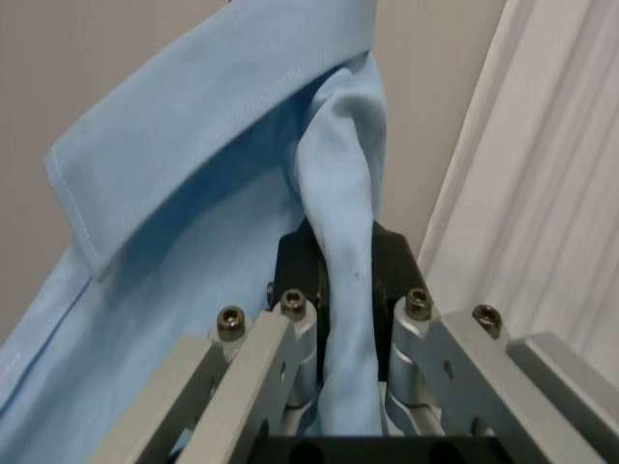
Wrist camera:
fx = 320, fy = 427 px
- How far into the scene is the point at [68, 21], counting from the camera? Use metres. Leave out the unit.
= 0.380
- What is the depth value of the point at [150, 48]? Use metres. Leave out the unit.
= 0.416
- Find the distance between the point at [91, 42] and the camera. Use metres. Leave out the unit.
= 0.389
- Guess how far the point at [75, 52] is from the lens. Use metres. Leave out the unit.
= 0.383
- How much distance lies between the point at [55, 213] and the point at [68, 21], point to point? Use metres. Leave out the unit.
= 0.178
